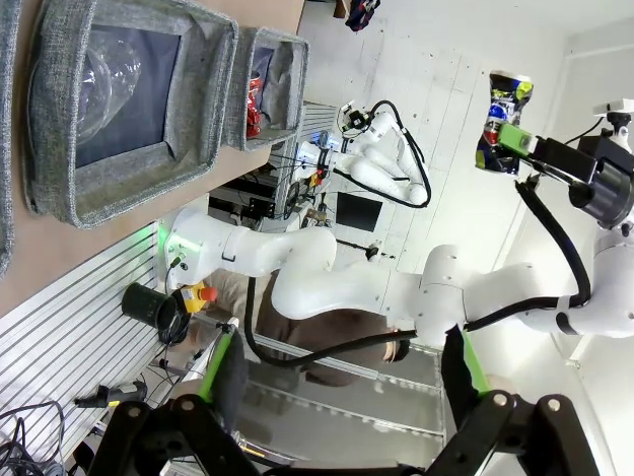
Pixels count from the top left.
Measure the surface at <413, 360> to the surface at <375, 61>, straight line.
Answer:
317 cm
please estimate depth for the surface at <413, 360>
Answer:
388 cm
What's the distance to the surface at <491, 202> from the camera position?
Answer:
341 cm
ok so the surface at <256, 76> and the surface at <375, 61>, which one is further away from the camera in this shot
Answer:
The surface at <375, 61>
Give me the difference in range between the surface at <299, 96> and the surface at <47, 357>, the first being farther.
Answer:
31 cm
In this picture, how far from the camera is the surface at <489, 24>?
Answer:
279 cm
